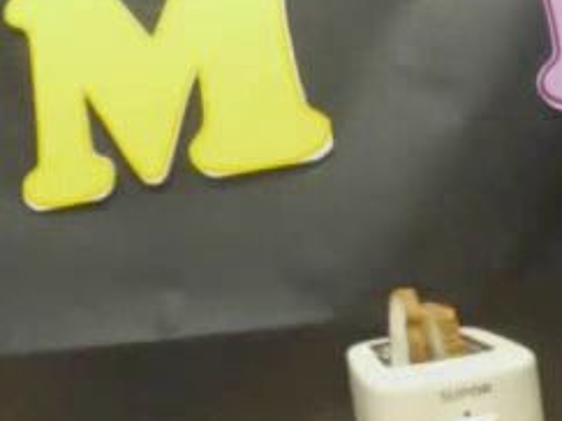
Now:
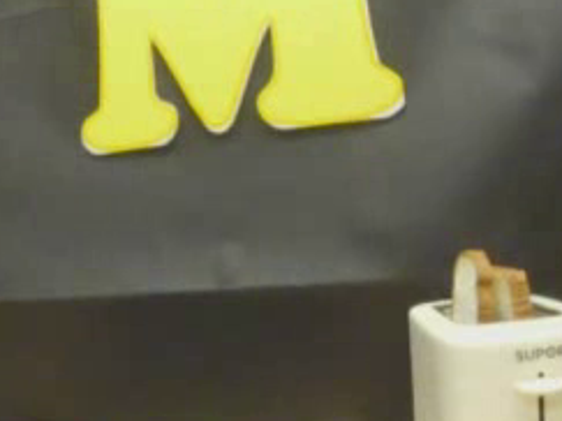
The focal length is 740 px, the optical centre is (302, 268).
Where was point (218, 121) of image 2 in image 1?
[153, 172]
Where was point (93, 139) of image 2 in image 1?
[35, 196]
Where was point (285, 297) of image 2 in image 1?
[229, 341]
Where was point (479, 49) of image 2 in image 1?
[406, 84]
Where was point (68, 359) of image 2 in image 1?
[25, 411]
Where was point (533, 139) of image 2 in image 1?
[462, 171]
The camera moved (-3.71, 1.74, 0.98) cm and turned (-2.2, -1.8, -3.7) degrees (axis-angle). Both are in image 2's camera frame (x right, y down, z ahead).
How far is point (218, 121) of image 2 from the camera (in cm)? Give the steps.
In image 1: (153, 172)
Lens distortion: too large to triangulate
Depth ≈ 74.3 cm
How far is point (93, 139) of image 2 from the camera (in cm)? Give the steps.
In image 1: (35, 196)
Lens distortion: too large to triangulate
Depth ≈ 77.2 cm
